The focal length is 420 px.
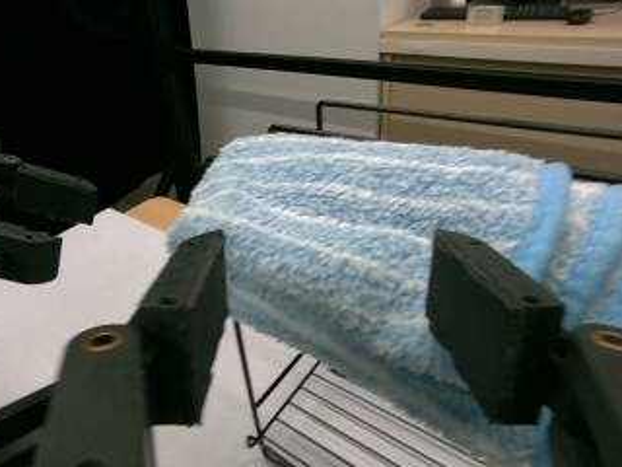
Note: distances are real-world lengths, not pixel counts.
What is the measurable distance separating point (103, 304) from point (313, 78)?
127.1cm

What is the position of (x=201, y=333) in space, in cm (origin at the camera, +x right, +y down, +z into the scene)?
(-2.0, 1.8, 7.6)

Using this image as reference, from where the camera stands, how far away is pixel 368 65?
3.612 ft

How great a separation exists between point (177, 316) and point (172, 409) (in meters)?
0.02

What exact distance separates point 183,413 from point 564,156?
1426mm

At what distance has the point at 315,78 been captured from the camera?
5.114 feet

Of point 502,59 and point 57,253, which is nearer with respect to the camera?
point 57,253

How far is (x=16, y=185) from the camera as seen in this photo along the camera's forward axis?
21.0cm

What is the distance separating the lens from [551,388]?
72 millimetres

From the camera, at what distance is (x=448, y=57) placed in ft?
4.12

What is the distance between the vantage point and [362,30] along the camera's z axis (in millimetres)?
1356

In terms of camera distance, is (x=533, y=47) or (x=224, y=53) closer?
(x=533, y=47)

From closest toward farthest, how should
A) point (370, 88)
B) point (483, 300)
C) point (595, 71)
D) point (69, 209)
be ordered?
point (483, 300) → point (69, 209) → point (595, 71) → point (370, 88)

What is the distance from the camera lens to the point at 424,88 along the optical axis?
1391 mm

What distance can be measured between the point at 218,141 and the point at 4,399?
1692 millimetres

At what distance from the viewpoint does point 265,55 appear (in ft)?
4.16

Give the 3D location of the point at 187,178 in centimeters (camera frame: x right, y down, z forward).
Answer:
(-51.3, -23.0, 173.1)

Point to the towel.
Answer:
(366, 242)
